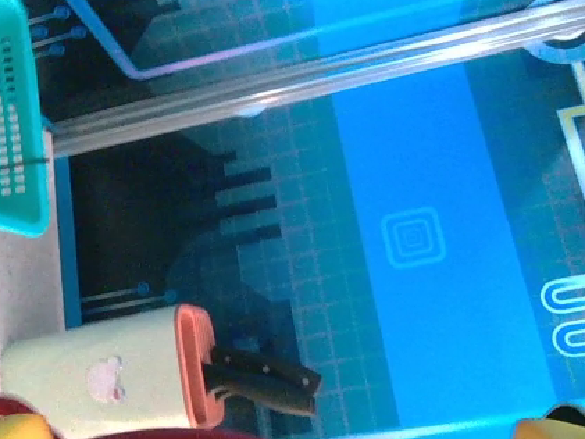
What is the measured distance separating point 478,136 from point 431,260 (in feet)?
0.599

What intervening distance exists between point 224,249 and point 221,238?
17mm

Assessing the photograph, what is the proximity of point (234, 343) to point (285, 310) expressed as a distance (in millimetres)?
84

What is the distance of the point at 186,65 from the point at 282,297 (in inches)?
13.47

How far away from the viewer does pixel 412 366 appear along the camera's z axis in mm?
687

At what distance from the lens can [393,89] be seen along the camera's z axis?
78.5cm

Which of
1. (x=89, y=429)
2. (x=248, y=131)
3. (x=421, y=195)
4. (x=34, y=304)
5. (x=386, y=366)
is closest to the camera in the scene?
(x=89, y=429)

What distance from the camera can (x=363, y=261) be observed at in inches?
28.78

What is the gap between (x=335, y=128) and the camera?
784mm

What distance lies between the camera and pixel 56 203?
750mm

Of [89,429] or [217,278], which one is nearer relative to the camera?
[89,429]

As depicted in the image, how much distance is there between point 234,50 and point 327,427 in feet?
1.668

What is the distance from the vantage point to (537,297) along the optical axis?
0.685m

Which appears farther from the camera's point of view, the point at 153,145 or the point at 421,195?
the point at 153,145

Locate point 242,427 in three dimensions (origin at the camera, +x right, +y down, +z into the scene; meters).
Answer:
(-0.066, 0.274, 0.697)

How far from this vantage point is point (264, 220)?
0.766m

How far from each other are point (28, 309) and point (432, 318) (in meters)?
0.500

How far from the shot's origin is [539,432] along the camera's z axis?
0.083 m

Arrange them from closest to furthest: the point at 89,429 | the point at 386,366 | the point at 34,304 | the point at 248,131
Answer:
the point at 89,429 < the point at 34,304 < the point at 386,366 < the point at 248,131

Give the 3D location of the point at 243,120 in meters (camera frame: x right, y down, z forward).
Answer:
(-0.073, -0.146, 0.808)

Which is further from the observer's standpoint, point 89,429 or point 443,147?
point 443,147

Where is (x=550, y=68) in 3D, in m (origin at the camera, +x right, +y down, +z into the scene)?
(0.351, -0.204, 0.758)

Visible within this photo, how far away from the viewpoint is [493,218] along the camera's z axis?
71.8 cm
